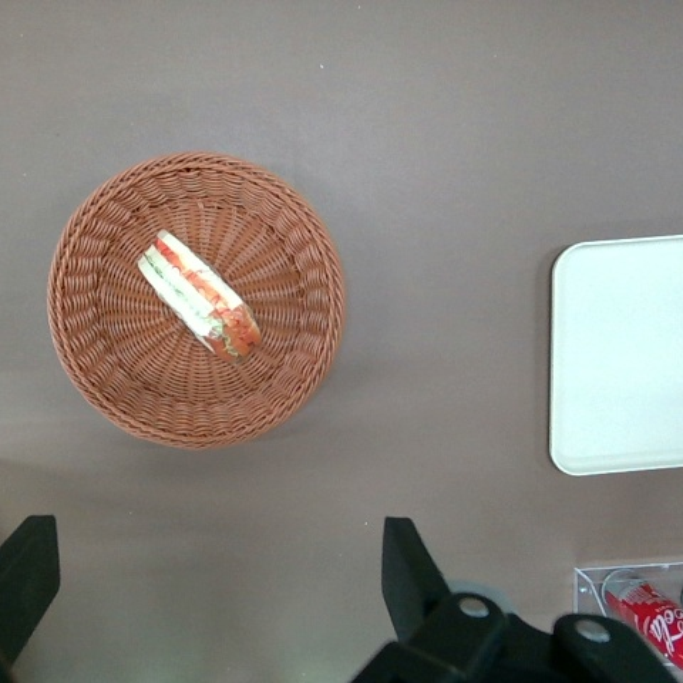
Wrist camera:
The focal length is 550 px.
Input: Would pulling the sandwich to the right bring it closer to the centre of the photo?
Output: yes
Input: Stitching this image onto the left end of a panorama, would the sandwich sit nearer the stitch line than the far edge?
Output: no
